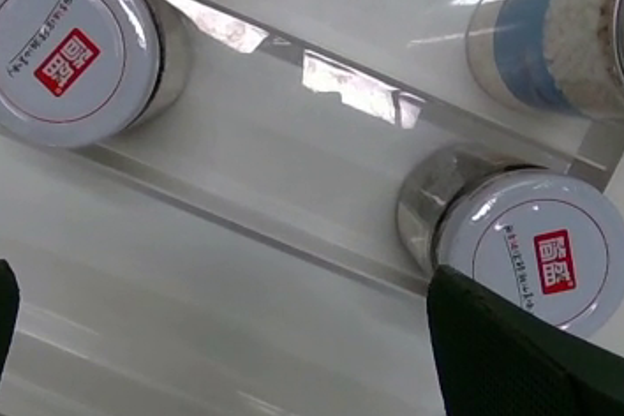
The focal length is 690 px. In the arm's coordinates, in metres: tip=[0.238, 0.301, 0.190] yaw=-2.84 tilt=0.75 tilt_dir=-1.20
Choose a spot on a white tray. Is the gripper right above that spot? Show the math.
White tray: at (222, 335)
Going straight down, the gripper lands at: (259, 187)
Error right in the image: about -0.016 m
Error up in the image: about -0.072 m
Image right, in the arm's axes = (cos(yaw), sin(yaw)) = (cos(-2.84), sin(-2.84)) = (-0.955, -0.297)
Image up, in the arm's axes = (-sin(yaw), cos(yaw)) = (0.297, -0.955)
Move = error right * image right + error up * image up = -0.016 * (-0.955, -0.297) + (-0.072) * (0.297, -0.955) = (-0.006, 0.074) m
Target = tip + move = (0.238, 0.301) + (-0.006, 0.074) = (0.232, 0.375) m
Distance to move = sqrt((-0.006)^2 + 0.074^2) = 0.074 m
Lined up (within 0.02 m)? 0.074 >= 0.02, so no
